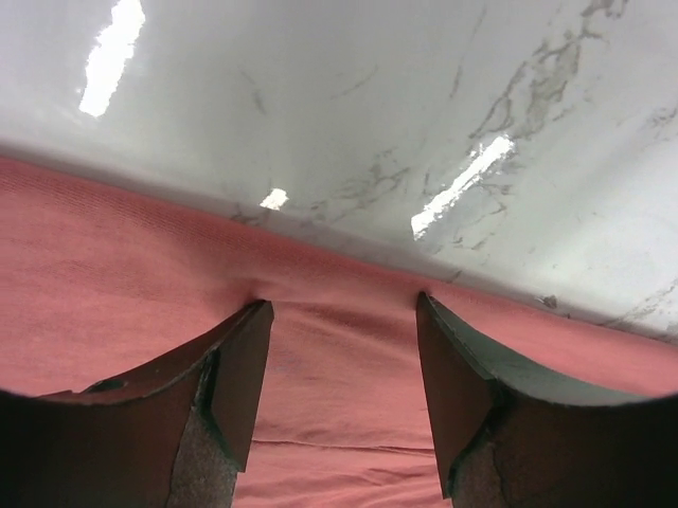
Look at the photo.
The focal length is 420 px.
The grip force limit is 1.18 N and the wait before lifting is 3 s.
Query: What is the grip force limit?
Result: The grip force limit is 1.18 N.
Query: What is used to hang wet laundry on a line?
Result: Clothes pegs
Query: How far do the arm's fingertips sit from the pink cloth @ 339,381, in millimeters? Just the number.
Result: 57
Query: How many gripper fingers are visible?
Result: Two gripper fingers are visible.
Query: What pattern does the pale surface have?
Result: It has grey, marble-like veins.
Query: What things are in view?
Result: Pinkish-red cloth, marbled surface, two gripper fingers
